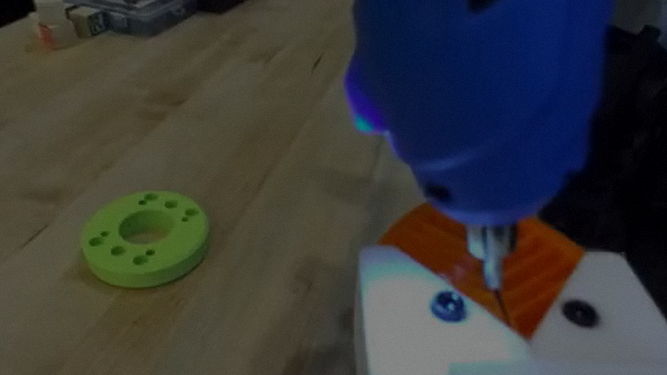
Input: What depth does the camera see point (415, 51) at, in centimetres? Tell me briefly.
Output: The depth of point (415, 51) is 8.3 centimetres.
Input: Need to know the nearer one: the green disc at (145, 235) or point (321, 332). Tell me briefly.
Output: Looking at the green disc at (145, 235) and point (321, 332), the camera sits closer to point (321, 332).
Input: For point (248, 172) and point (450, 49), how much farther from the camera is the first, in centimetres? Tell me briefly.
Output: Point (248, 172) is farther from the camera than point (450, 49) by 38.5 centimetres.
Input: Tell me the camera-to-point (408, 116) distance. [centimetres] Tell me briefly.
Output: The distance from the camera to point (408, 116) is 9.2 centimetres.
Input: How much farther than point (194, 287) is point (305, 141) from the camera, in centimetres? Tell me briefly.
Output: Point (305, 141) sits deeper in the scene than point (194, 287), by 16.1 centimetres.
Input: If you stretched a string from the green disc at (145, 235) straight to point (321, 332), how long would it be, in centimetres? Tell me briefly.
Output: The vector from the green disc at (145, 235) to point (321, 332) has a length of 15.7 centimetres.
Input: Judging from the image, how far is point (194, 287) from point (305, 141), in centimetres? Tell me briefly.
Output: The distance of point (194, 287) from point (305, 141) is about 21.0 centimetres.
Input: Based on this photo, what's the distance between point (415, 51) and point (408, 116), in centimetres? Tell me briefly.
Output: The Euclidean distance from point (415, 51) to point (408, 116) measures 1.3 centimetres.
